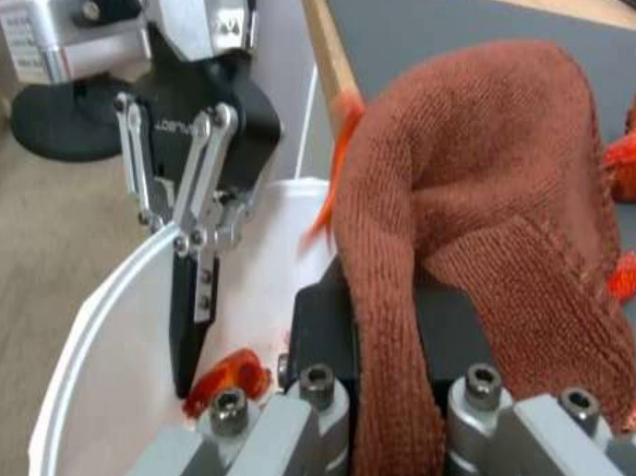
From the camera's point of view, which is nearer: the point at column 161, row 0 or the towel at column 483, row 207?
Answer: The towel at column 483, row 207.
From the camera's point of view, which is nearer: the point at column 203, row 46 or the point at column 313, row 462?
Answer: The point at column 313, row 462.
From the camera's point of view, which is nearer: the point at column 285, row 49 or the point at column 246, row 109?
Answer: The point at column 246, row 109.
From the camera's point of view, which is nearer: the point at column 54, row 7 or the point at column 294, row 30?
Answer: The point at column 54, row 7.
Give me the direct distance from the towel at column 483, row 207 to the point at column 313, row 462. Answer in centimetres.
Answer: ~7.7 centimetres.
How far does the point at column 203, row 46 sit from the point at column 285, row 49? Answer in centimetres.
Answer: ~101.4 centimetres.
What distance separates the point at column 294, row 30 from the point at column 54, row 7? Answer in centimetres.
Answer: ~103.4 centimetres.
